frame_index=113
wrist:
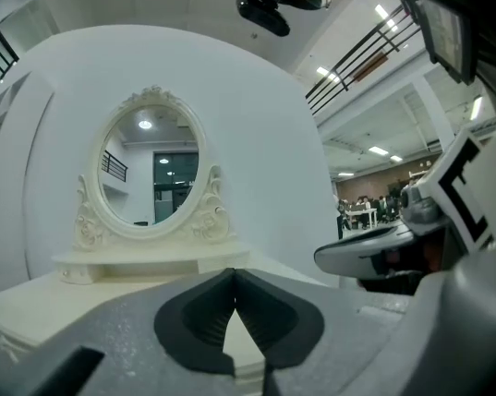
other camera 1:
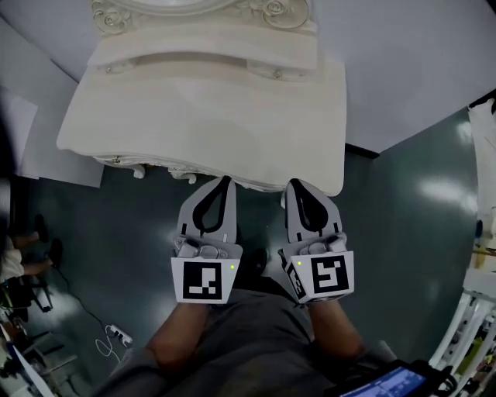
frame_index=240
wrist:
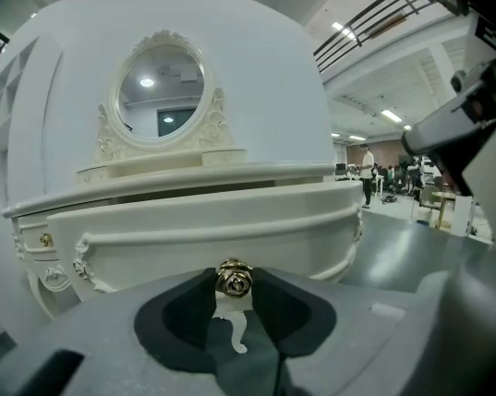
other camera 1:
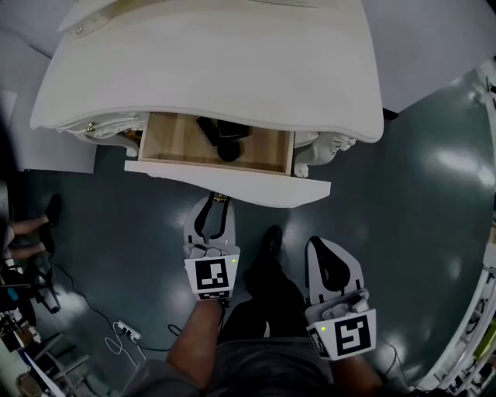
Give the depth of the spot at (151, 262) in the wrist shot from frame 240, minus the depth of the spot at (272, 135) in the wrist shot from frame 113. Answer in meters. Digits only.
-0.614
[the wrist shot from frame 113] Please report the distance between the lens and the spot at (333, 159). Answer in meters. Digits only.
4.125
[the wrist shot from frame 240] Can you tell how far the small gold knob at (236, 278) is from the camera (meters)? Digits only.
0.102
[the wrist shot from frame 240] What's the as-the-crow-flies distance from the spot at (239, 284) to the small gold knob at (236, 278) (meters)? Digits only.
0.006
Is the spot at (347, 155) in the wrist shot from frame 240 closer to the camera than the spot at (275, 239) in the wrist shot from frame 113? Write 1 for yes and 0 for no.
0
